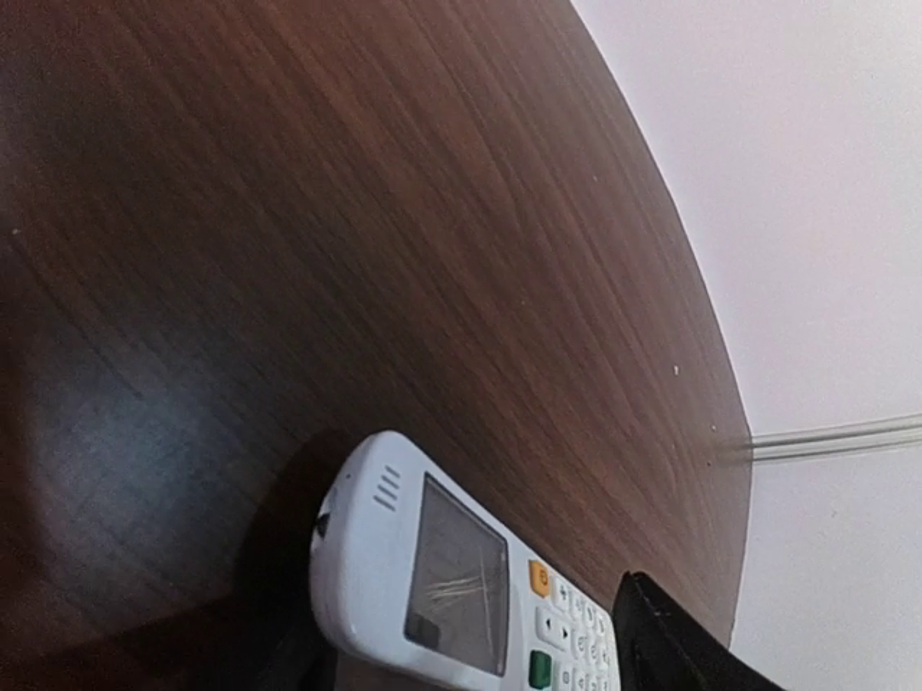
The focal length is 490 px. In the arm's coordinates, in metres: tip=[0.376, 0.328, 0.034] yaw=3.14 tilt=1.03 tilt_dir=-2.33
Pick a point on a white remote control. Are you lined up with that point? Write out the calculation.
White remote control: pixel (427, 589)
Spot straight below the gripper: (476, 604)
Offset right in the image: about -0.016 m
Offset up in the image: about 0.007 m
Image right, in the arm's axes = (cos(yaw), sin(yaw)) = (cos(3.14), sin(3.14)) = (-1.000, 0.002)
Image up, in the arm's axes = (-sin(yaw), cos(yaw)) = (-0.002, -1.000)
Move = offset right * image right + offset up * image up = -0.016 * (-1.000, 0.002) + 0.007 * (-0.002, -1.000) = (0.016, -0.007) m
New position = tip + move = (0.376, 0.328) + (0.016, -0.007) = (0.392, 0.321) m
Length of the move = sqrt(0.016^2 + (-0.007)^2) = 0.017 m
Lined up (within 0.02 m)? 0.017 < 0.02, so yes
